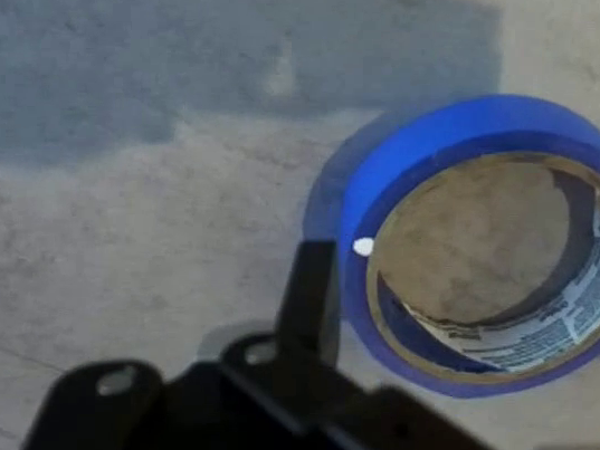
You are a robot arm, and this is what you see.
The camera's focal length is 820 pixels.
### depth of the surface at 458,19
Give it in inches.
8 inches, roughly.

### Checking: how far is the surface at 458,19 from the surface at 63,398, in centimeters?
That's roughly 15 centimeters.

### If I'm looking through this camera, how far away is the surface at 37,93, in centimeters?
I'd estimate 23 centimeters.

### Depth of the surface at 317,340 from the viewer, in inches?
Estimated at 5 inches.

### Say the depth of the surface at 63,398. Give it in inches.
That's 4 inches.

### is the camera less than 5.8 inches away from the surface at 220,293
Nope.

